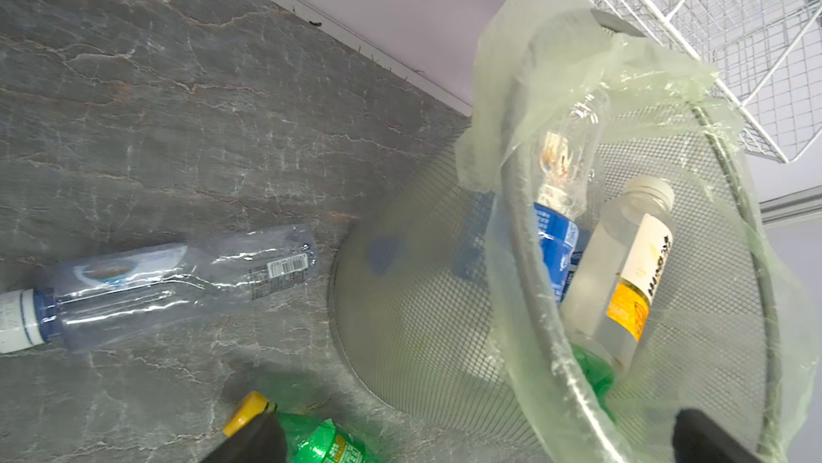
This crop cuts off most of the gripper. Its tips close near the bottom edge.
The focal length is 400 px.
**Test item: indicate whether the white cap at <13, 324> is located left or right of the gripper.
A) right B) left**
B

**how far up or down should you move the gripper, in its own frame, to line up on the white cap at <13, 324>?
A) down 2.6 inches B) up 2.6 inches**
A

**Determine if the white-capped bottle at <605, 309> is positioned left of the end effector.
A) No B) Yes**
A

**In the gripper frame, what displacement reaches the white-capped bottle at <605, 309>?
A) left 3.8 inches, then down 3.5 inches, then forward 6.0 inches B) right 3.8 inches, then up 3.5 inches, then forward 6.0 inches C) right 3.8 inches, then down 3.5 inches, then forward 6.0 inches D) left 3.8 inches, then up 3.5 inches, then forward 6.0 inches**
C

